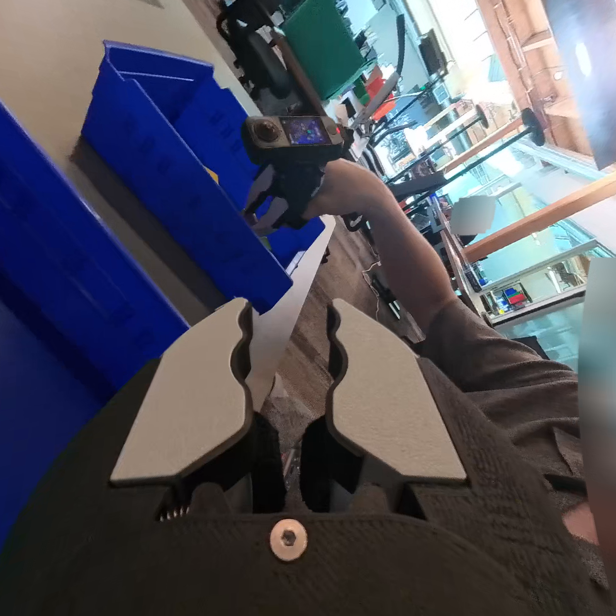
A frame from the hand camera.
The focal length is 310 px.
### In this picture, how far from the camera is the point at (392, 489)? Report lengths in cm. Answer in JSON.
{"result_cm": 6.2}

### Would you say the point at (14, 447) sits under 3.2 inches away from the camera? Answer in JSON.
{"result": false}

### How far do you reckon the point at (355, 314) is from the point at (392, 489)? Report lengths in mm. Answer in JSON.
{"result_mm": 63}

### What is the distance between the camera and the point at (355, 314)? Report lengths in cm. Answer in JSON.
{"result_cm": 11.5}

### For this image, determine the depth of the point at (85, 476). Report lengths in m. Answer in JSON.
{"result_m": 0.058}

